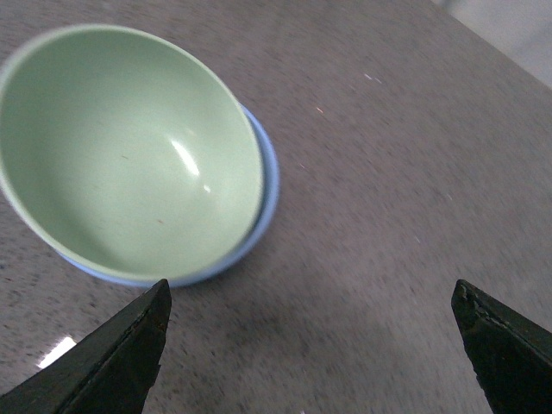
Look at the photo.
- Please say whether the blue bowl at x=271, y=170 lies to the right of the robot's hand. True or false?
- False
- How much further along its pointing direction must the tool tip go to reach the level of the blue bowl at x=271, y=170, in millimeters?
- 127 mm
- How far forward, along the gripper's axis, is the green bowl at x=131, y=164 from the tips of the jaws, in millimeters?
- 139 mm
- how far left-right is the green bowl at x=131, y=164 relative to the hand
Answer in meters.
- Left: 0.106 m
